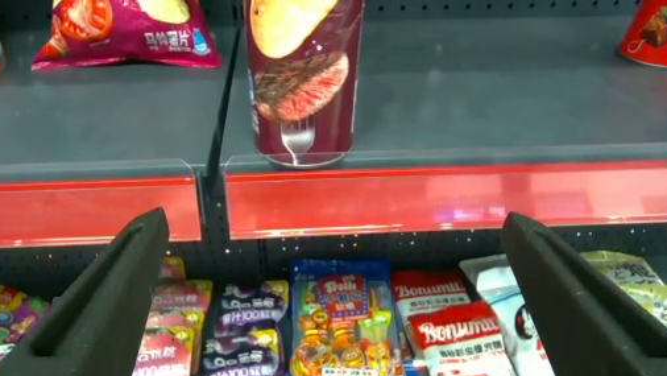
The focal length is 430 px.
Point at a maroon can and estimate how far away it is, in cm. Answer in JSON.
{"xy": [303, 33], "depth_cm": 21.4}
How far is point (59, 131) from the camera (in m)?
0.307
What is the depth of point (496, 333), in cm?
62.0
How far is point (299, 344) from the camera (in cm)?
60.8
